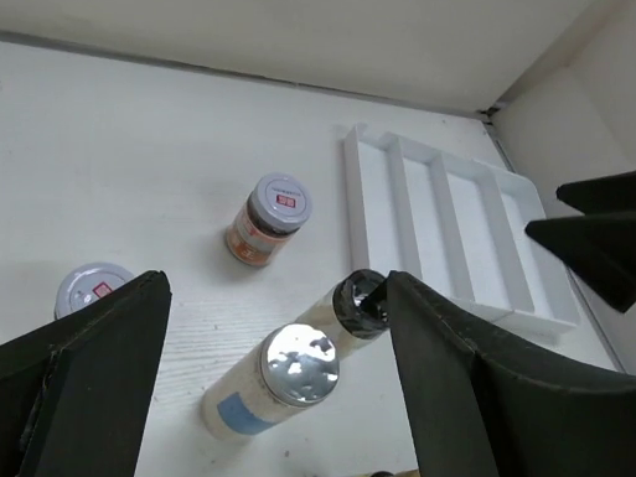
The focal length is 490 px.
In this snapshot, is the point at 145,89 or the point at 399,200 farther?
the point at 399,200

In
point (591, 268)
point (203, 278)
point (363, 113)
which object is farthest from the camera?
point (363, 113)

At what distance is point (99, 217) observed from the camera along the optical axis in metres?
0.47

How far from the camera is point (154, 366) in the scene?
13.2 cm

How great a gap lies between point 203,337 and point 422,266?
318 millimetres

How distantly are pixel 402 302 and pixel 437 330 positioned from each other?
31 millimetres

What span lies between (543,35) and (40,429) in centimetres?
96.0

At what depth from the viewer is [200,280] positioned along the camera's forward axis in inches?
19.45

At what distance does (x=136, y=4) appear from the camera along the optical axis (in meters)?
0.56

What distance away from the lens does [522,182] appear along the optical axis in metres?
0.83

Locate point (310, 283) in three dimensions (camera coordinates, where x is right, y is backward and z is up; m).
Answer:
(-0.009, -0.559, -0.051)

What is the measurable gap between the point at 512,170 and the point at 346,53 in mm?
414

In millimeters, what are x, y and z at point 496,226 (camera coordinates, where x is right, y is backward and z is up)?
(279, -771, 20)

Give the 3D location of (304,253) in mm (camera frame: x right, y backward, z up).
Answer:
(-17, -577, -17)

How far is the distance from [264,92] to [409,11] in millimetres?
242

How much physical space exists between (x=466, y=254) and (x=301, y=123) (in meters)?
0.30

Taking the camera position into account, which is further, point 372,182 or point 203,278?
point 372,182

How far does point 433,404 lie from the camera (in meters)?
0.10

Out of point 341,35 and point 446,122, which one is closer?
point 341,35

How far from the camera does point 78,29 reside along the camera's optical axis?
1.856 feet

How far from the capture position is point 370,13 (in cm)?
68.1

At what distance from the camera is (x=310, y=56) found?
721mm

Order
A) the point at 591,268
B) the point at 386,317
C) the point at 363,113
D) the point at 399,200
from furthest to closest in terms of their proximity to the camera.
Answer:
the point at 363,113, the point at 399,200, the point at 386,317, the point at 591,268
